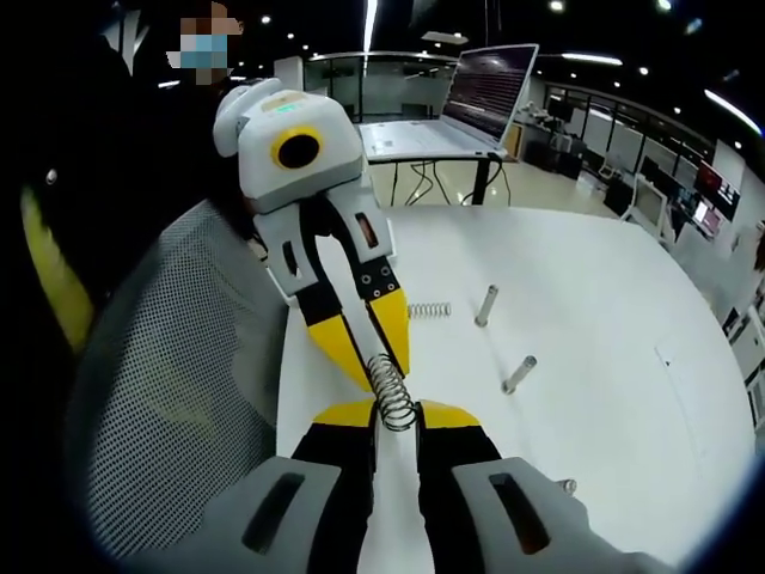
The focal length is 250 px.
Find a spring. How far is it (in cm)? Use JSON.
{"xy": [395, 401], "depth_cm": 11.4}
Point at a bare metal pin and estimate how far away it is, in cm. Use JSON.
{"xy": [482, 319], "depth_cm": 29.2}
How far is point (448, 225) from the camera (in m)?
0.47
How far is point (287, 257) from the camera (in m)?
0.14
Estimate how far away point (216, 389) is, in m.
0.18
